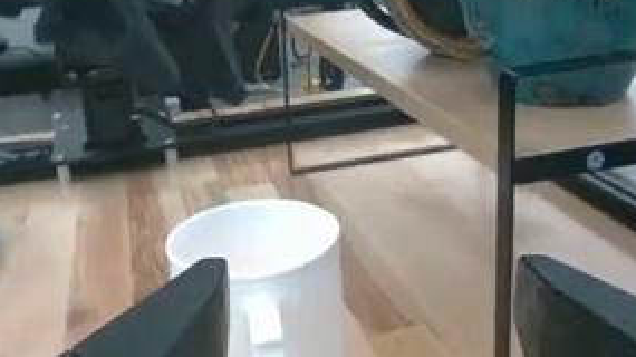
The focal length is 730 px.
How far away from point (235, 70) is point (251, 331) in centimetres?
15.6

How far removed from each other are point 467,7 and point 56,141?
1.795 ft

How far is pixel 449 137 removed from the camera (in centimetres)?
33.7

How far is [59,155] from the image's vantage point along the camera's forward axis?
0.726 meters

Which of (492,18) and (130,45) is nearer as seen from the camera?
(492,18)

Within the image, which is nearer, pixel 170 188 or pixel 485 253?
pixel 485 253

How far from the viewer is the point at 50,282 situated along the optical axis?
526 millimetres

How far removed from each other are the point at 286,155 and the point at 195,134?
10.6cm

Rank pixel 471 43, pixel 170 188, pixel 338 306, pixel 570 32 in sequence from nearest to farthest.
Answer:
1. pixel 570 32
2. pixel 471 43
3. pixel 338 306
4. pixel 170 188

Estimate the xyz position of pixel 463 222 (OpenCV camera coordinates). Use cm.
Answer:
(11.4, 3.4, 57.5)

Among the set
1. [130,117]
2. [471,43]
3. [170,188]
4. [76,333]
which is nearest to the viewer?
[471,43]

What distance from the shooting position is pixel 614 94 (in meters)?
0.334

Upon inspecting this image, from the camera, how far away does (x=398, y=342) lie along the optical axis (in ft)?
1.406

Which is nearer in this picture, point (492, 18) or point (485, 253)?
point (492, 18)

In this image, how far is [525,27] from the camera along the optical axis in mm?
314

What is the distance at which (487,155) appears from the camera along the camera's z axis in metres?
0.303

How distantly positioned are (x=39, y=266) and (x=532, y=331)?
51.3 cm

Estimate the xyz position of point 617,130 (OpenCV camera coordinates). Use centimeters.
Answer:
(12.5, -2.0, 30.5)

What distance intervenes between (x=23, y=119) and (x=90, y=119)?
244 millimetres

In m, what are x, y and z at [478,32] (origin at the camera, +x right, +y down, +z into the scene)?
(0.074, -0.068, 0.335)

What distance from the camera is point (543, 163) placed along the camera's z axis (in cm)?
28.7

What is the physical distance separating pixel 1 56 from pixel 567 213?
79.4 cm

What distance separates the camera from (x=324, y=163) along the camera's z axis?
2.359 feet
